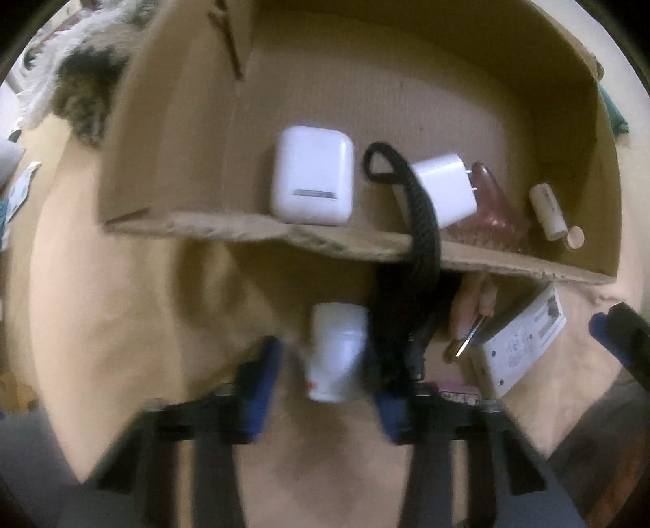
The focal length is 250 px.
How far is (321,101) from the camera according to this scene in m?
0.125

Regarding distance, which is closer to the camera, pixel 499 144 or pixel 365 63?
pixel 365 63

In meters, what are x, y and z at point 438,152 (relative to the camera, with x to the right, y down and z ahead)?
(0.078, -0.084, 0.141)

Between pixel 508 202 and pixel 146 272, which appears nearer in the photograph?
pixel 146 272

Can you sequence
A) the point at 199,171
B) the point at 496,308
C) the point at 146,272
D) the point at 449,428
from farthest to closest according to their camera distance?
the point at 496,308
the point at 146,272
the point at 199,171
the point at 449,428

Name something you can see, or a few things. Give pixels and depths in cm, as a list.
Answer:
- small white jar (337,351): 9.8 cm

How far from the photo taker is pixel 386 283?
126 mm

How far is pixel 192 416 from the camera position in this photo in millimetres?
61

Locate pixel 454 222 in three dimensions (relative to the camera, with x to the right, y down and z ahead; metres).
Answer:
(0.076, -0.031, 0.129)

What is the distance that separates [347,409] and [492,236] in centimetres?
15.1

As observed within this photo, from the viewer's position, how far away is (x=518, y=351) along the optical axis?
5.08 inches

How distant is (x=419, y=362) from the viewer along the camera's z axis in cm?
8.9

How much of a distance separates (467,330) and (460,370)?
26 millimetres

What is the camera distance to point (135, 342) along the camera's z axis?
105mm

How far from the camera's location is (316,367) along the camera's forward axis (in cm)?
9.8

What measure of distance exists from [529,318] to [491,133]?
0.151 meters

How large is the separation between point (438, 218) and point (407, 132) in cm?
6.3

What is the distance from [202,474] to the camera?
4.1cm
